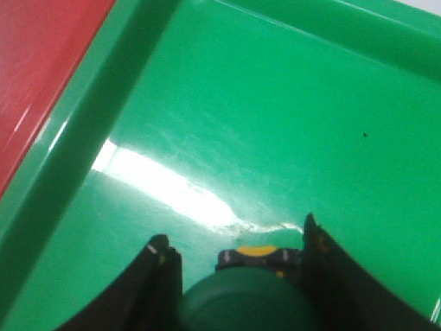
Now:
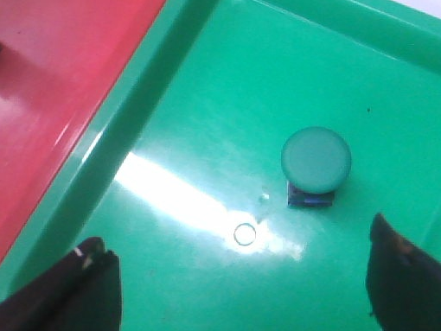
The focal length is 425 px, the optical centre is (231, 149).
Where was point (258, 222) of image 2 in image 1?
hidden
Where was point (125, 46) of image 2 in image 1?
[61, 67]
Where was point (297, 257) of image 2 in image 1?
hidden
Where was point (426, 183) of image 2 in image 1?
[439, 225]
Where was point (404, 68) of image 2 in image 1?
[406, 80]
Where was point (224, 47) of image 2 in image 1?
[186, 62]
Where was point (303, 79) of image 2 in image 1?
[283, 99]
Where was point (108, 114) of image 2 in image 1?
[41, 155]
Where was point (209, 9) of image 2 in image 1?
[167, 15]
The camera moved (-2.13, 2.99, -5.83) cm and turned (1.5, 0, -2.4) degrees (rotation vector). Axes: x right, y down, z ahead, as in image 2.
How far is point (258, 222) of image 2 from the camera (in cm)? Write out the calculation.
Match in image 1: hidden, so can't triangulate
Depth by eye ≈ 30.0 cm
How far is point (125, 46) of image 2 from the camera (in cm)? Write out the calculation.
Match in image 1: (61, 67)
Lens distortion: small
Without the rotation = (61, 67) rotated by (-1.5, 0, 2.4) degrees = (65, 71)
Disparity in x = 65 − 125 = -60 px
Pixels from centre = 65 − 231 = -166 px
Depth = (focal length × move right − pixels from centre × move ahead) / disparity = (425 × (-2.13) − (-166) × (-5.83)) / (-60) = (-905.25 − 967.78) / (-60) = -1873.03 / (-60) = 31.2 cm
